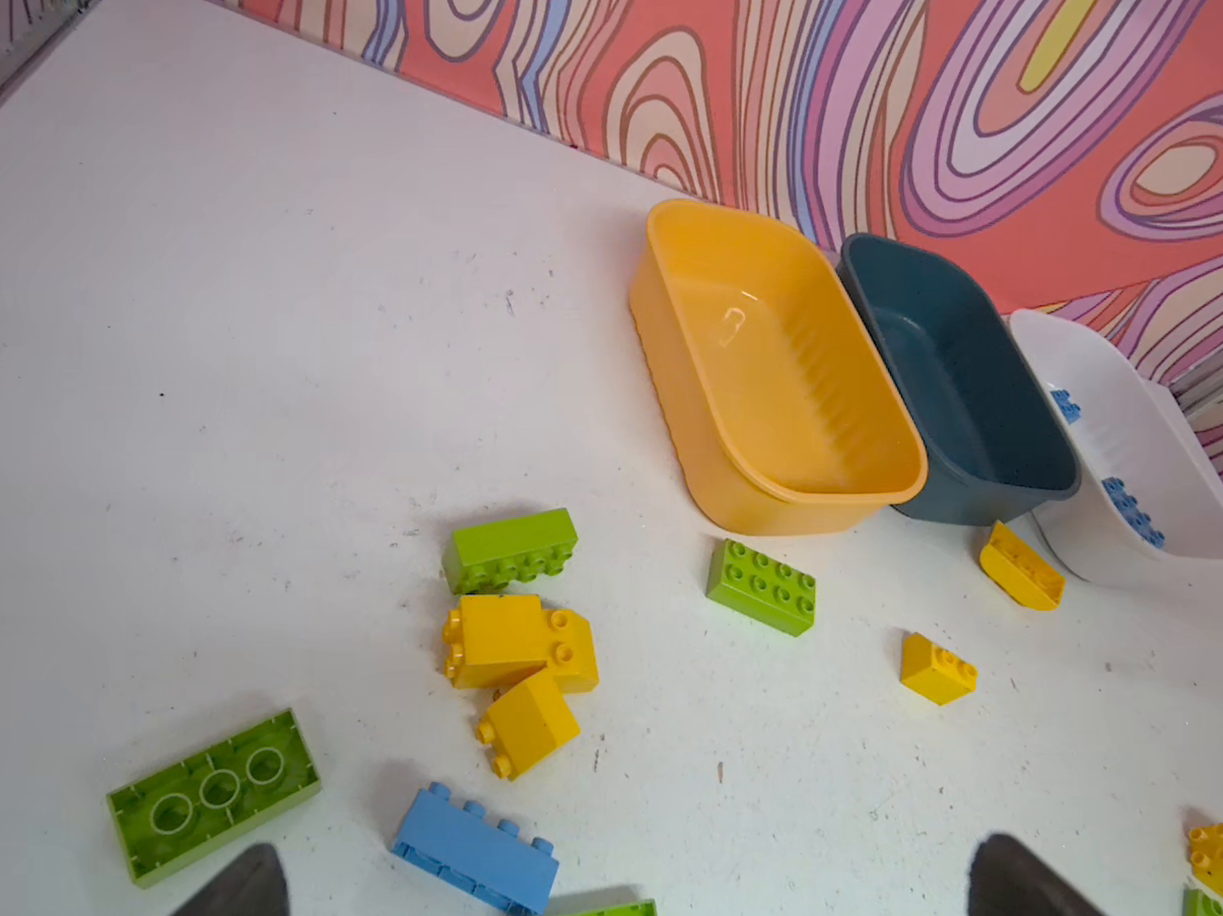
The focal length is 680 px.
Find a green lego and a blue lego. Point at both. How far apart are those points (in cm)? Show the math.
Green lego: at (758, 587), depth ≈ 40.4 cm
Blue lego: at (481, 857), depth ≈ 26.8 cm
Difference in the image plane ≈ 16.0 cm
Depth difference = 40.4 - 26.8 = 13.6 cm
Straight-line distance = √(difference in the image plane² + depth difference²) = √(16.0² + 13.6²) = 21.0 cm
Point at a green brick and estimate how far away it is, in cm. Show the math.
Position in the image: (251, 777)
Edge pixels: (193, 756), (231, 836)
Size in pixels = √((231 - 193)² + (836 - 756)²) = 89 px
Real size ≈ 3.3 cm
Depth = focal length × real size / size in pixels = 680 × 3.3 / 89 = 25.2 cm
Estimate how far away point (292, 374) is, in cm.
38.2
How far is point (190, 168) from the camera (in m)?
0.429
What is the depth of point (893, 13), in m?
0.564
